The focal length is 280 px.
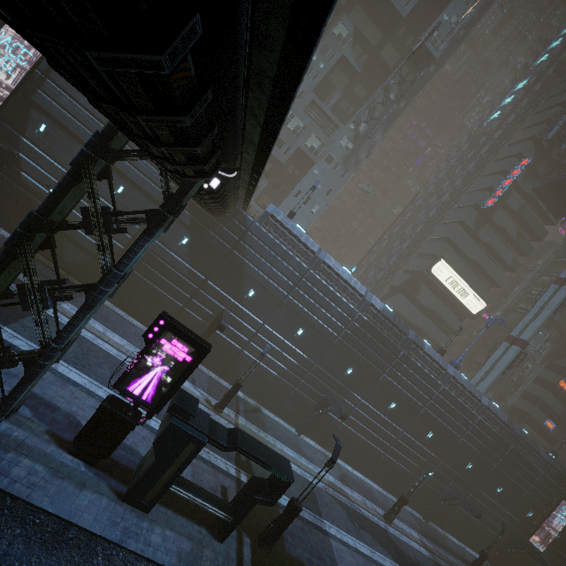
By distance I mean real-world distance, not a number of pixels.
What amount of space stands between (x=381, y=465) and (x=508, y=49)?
87930mm

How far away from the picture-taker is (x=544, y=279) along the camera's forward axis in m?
48.7

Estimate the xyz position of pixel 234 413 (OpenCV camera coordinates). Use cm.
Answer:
(-354, 958, 2078)

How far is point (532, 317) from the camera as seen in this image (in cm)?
3344

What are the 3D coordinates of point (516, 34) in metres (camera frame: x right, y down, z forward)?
(51.59, -54.92, 62.66)

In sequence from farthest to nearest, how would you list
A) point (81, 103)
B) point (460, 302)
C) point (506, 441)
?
point (460, 302), point (506, 441), point (81, 103)

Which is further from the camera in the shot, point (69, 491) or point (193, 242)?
point (193, 242)

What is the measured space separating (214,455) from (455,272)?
1462 inches

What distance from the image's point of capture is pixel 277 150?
35531 millimetres

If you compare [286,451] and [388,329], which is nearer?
[286,451]

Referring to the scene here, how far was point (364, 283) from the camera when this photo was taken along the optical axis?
4472 cm

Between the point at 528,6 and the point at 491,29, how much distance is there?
1053 cm

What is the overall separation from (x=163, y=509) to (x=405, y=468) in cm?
2654

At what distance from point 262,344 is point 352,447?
1403cm

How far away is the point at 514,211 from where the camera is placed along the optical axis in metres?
40.1

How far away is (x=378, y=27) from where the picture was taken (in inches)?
1390

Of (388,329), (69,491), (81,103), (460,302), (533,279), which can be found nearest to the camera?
(69,491)

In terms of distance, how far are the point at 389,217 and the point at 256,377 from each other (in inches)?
2080

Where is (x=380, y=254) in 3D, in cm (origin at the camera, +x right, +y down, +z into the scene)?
(1818, -535, 5266)

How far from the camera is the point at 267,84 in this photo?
4598mm

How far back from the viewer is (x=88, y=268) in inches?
832

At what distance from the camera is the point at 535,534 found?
109ft
